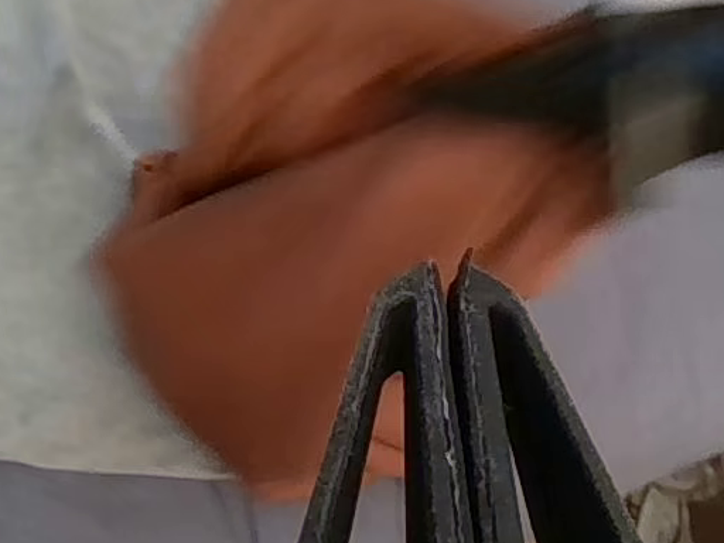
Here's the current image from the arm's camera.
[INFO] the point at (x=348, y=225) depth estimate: 31.4 cm.
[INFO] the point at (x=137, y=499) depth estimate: 49.0 cm.
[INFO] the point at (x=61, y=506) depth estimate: 46.6 cm.
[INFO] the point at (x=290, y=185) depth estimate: 32.4 cm.
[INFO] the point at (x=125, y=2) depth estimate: 51.8 cm.
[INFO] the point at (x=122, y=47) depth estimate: 51.4 cm.
